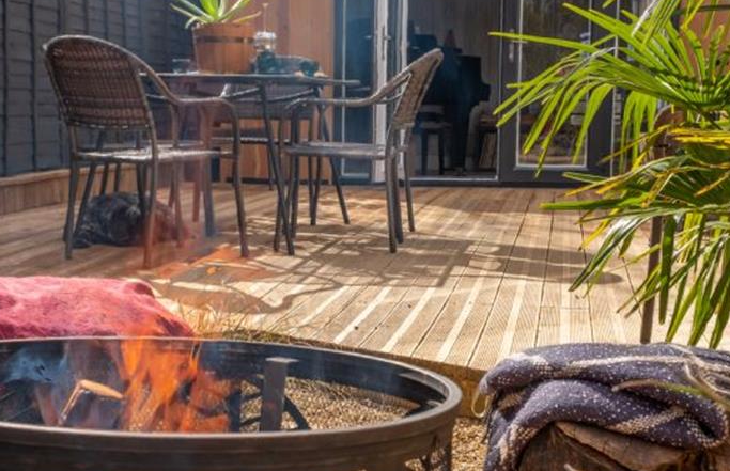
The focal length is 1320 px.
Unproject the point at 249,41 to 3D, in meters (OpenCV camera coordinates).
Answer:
(-0.52, -0.87, 5.91)

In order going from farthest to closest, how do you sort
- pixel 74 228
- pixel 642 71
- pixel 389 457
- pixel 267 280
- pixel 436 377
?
pixel 74 228
pixel 267 280
pixel 642 71
pixel 436 377
pixel 389 457

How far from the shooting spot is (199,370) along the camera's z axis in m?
1.83

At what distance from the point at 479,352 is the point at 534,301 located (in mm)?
902

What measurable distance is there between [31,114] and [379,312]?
403 centimetres

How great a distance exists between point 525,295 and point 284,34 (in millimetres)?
5617

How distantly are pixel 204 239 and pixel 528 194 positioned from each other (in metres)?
3.76

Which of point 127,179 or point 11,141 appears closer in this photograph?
point 11,141

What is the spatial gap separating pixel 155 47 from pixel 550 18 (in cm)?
345

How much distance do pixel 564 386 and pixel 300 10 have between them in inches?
302

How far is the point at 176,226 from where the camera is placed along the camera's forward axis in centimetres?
562

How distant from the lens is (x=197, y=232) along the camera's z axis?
607cm

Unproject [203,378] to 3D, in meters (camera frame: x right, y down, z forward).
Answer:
(-0.22, 0.20, 1.83)

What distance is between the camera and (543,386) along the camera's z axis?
85.3 inches

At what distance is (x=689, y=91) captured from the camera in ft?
7.77

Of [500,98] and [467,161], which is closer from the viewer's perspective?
[500,98]

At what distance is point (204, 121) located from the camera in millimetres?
6243

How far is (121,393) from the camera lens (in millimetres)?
1847

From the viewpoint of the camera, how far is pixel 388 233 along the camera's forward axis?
5910mm

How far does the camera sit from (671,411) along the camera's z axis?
2.03 meters

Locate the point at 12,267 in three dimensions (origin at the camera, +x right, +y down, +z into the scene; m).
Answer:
(-1.26, 0.11, 4.74)

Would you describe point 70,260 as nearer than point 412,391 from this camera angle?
No

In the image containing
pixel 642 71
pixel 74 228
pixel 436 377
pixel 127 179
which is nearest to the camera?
pixel 436 377
